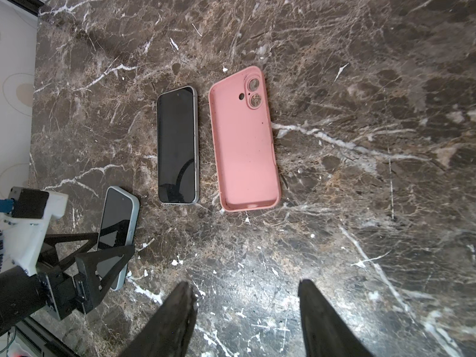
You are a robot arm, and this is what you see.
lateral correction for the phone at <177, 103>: Left
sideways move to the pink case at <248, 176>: Right by 0.6 cm
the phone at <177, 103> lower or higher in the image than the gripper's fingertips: Higher
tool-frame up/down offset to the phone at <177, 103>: Up by 4.8 cm
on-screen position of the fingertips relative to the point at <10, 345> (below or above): Above
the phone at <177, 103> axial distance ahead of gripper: 22.5 cm
